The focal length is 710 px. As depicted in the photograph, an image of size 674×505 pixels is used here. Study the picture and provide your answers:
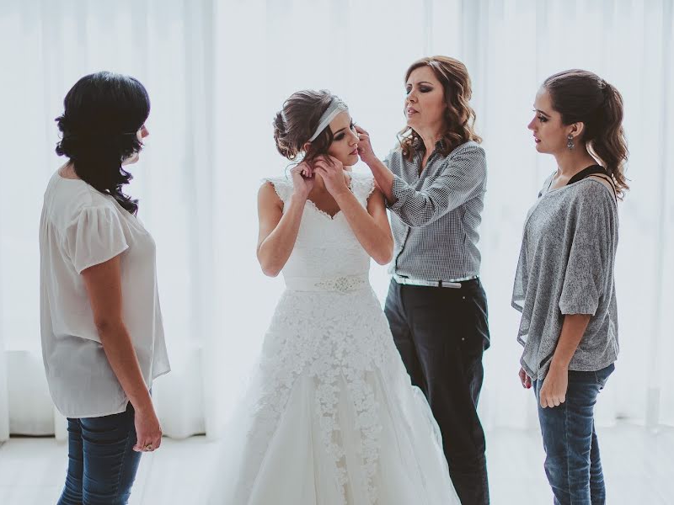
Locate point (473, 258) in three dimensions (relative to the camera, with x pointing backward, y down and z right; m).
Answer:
(-2.24, 0.02, 0.43)

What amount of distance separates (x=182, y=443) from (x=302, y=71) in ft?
5.76

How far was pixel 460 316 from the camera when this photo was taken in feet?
7.22

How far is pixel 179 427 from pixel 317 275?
160 centimetres

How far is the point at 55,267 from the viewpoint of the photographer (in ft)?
5.07

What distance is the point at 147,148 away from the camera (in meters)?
3.05

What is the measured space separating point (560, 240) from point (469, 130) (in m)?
0.55

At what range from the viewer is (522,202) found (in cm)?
323

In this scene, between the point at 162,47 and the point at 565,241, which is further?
the point at 162,47

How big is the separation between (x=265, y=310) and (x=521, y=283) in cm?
143

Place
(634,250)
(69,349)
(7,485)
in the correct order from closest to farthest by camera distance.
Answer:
(69,349)
(7,485)
(634,250)

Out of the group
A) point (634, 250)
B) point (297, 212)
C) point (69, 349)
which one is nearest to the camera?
point (69, 349)

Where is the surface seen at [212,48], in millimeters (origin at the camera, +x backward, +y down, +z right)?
(-3032, -876, -533)

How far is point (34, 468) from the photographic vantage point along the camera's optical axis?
2940 mm

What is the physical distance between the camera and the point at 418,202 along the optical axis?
2.02m

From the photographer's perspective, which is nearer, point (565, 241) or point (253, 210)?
point (565, 241)

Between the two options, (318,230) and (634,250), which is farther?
(634,250)

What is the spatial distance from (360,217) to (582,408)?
2.52 ft

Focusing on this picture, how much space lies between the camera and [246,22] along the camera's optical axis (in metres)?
3.08

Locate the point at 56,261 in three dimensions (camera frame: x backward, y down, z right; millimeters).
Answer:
(-1543, 19, -614)

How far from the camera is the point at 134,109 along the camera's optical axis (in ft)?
5.02

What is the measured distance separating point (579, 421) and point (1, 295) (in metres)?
2.46

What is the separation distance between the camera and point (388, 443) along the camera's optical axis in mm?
1925
